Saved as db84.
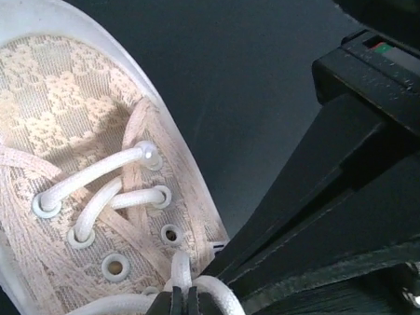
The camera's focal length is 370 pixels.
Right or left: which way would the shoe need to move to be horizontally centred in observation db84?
right

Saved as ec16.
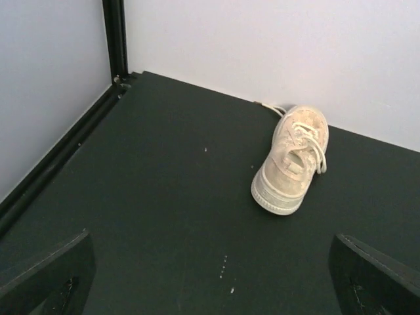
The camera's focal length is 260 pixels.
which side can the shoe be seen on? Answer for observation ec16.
right

